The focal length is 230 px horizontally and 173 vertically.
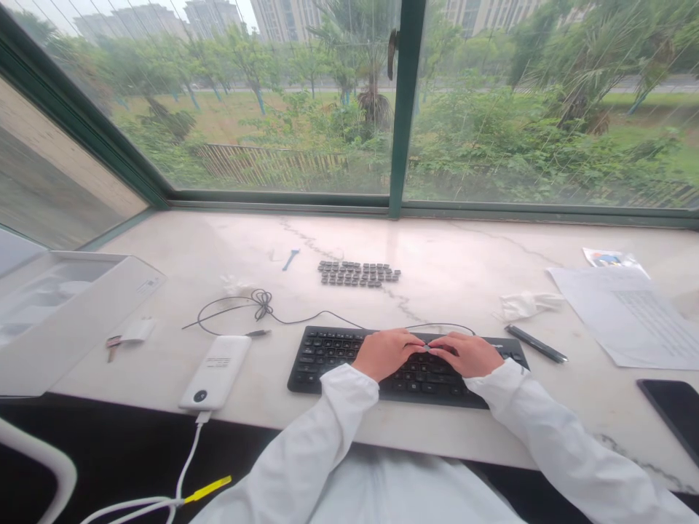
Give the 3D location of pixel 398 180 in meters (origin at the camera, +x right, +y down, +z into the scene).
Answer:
(0.142, -0.309, 0.632)

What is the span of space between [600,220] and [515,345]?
700 mm

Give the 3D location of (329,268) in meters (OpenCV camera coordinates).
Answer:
(-0.053, 0.022, 0.635)

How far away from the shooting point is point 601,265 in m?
0.546

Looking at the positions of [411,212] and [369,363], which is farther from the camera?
[411,212]

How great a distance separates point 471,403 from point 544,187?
4663 millimetres

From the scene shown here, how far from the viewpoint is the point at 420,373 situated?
39.7cm

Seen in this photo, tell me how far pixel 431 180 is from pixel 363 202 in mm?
3921

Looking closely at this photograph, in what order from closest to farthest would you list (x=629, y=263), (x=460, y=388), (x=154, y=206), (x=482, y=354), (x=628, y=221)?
1. (x=482, y=354)
2. (x=460, y=388)
3. (x=629, y=263)
4. (x=628, y=221)
5. (x=154, y=206)

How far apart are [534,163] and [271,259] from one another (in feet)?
15.403

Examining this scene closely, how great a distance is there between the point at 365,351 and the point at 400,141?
0.612 meters

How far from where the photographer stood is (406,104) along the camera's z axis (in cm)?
46.3

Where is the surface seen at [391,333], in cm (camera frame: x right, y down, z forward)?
(7.4, 16.3, 38.8)

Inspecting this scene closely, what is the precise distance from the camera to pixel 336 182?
21.239 feet

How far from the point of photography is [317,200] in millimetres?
1043

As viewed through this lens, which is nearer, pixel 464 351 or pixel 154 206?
pixel 464 351

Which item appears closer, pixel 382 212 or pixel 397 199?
pixel 397 199

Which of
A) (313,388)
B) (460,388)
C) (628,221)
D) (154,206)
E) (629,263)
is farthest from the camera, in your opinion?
(154,206)

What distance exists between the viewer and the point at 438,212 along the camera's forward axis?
760 millimetres

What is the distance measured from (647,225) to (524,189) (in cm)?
379.5

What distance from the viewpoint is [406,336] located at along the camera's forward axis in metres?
0.390

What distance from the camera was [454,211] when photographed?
2.436ft

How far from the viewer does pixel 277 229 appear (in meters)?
0.814
